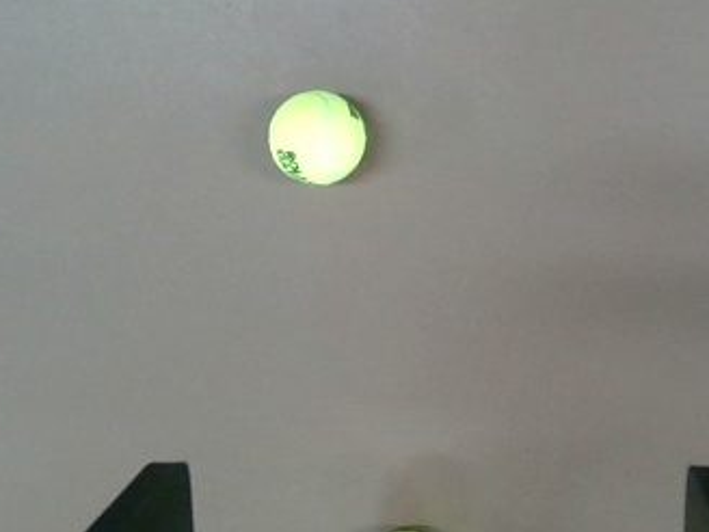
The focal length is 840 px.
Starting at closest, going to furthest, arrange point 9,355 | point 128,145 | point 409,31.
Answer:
point 409,31, point 128,145, point 9,355

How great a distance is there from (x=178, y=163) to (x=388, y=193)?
162 mm

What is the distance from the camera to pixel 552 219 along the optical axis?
635 millimetres

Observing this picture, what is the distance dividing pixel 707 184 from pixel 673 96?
74mm

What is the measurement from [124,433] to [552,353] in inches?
13.94

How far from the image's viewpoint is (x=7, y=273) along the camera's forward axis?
0.710m

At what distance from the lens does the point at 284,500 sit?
0.727 meters

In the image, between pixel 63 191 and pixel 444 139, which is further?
pixel 63 191

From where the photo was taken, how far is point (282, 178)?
2.162 feet

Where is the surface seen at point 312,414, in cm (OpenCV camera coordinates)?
(-3.1, 11.8, 70.4)

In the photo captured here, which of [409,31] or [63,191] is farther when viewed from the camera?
[63,191]

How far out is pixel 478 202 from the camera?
64.0cm

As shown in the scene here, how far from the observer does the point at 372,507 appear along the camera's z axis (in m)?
0.717

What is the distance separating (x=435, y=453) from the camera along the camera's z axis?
697 mm

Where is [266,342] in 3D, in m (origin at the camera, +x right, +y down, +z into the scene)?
(-0.067, 0.060, 0.694)

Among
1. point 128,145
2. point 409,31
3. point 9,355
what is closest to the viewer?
point 409,31

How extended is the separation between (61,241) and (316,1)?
27.5 centimetres

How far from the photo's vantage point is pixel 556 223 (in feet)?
2.085

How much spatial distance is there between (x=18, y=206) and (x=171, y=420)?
207 millimetres

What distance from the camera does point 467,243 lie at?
2.132 feet

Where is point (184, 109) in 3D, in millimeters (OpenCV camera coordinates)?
(-126, -120, 657)

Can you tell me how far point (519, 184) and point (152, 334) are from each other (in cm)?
31.5
